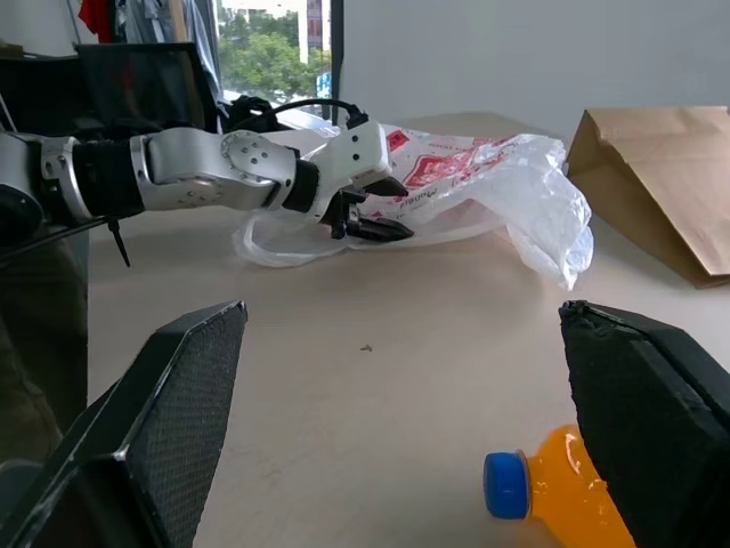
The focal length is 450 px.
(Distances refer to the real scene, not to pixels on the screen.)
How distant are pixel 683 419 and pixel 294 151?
0.36 m

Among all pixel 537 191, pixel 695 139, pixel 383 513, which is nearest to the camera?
pixel 383 513

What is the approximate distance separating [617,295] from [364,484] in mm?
280

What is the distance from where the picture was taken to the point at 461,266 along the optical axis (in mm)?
411

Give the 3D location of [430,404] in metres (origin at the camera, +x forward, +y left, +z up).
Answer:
(0.273, -0.042, -0.078)

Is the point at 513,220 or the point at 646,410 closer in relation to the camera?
the point at 646,410

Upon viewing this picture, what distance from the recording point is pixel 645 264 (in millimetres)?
426

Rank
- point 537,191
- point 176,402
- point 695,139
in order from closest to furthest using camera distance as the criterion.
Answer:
point 176,402 → point 537,191 → point 695,139

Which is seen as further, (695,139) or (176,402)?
(695,139)

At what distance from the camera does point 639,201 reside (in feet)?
1.50

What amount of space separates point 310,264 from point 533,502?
0.866 feet

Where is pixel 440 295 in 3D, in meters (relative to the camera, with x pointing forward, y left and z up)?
(0.373, -0.066, -0.016)

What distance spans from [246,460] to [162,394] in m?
0.20

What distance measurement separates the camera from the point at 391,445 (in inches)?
9.73

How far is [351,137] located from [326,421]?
9.36 inches

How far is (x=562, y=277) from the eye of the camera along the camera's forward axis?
13.69 inches

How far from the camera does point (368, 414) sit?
0.27 m

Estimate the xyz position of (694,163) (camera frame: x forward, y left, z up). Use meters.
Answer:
(0.465, -0.347, 0.117)

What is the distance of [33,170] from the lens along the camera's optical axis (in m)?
0.32

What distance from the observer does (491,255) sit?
16.96 inches

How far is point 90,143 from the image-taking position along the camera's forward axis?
0.34 metres

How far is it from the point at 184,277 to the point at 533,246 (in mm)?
288

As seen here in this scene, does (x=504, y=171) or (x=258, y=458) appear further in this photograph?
(x=504, y=171)
